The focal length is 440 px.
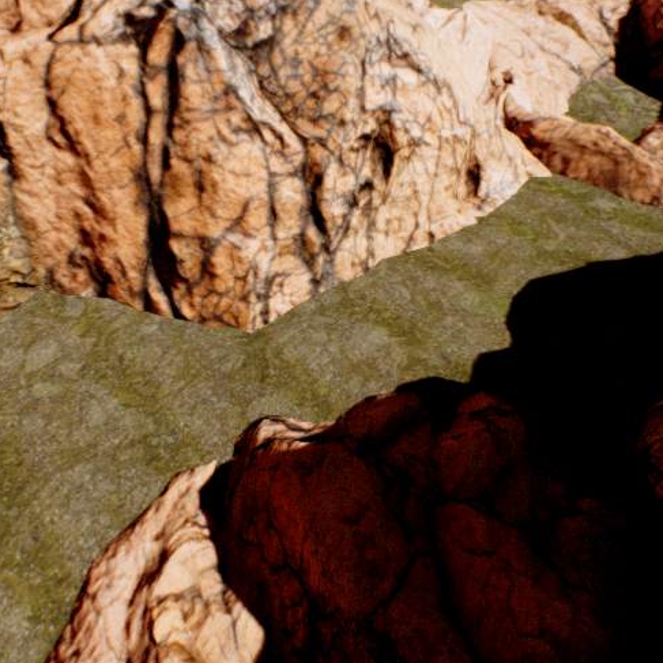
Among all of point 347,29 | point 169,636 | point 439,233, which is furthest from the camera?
point 439,233

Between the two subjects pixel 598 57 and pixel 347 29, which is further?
pixel 598 57

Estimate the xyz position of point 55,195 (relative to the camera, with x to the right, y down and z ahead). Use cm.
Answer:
(-773, -385, 1219)

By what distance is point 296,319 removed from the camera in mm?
12379

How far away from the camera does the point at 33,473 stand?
1003cm

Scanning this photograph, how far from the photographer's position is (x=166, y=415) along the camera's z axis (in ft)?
35.2

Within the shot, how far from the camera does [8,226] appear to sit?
12.4 meters

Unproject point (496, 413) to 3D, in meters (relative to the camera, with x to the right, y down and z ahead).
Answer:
(3.57, 1.73, 9.46)

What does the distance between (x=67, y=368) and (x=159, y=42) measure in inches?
341

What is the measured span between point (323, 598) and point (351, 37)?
1242 centimetres

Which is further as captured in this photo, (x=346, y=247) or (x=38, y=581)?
(x=346, y=247)

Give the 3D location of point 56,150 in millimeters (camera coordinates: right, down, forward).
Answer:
(-7454, -4949, 11721)

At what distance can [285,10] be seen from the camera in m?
11.1

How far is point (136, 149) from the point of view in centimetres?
1122

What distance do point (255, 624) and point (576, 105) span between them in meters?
23.5

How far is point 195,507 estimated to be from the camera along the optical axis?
365 inches

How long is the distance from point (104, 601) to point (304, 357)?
20.3ft

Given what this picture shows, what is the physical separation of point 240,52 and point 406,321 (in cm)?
837

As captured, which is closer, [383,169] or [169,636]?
[169,636]

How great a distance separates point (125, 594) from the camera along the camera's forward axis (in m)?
8.14

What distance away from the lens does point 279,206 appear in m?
11.6

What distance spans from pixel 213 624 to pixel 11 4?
16194 millimetres

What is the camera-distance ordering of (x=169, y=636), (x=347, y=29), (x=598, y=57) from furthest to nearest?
(x=598, y=57) > (x=347, y=29) > (x=169, y=636)
